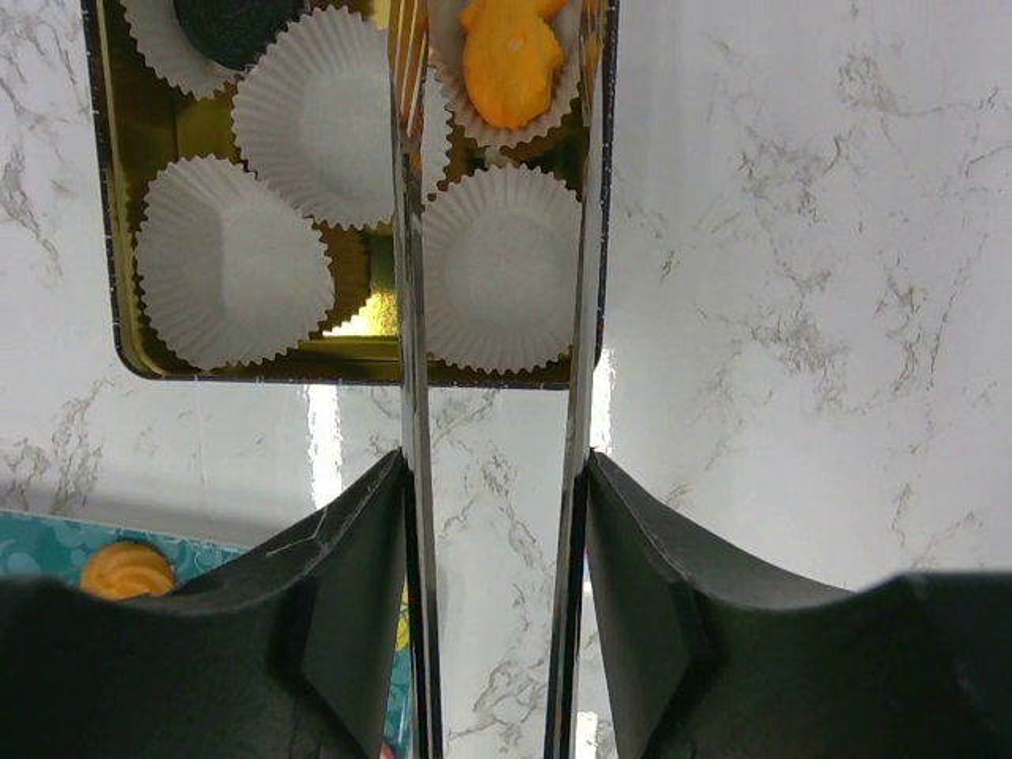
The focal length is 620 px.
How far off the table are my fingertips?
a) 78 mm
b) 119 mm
b
